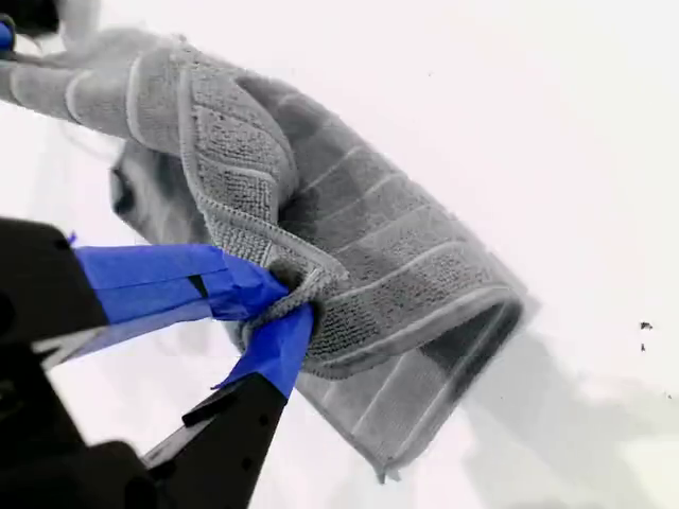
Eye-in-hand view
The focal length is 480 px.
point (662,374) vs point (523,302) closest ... point (662,374)
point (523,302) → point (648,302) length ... 1.8in
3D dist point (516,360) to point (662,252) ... 2.7in
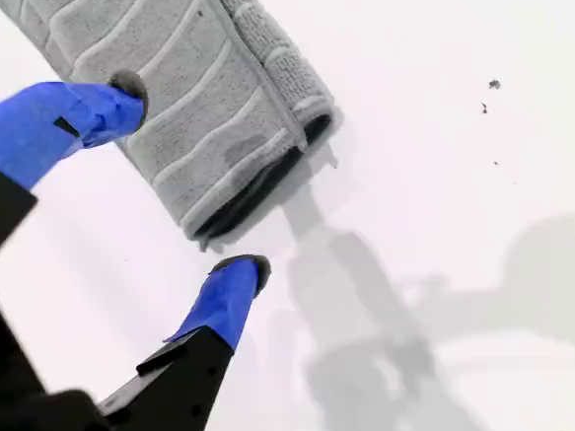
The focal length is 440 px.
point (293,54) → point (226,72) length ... 1.1in
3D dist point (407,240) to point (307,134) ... 2.3in
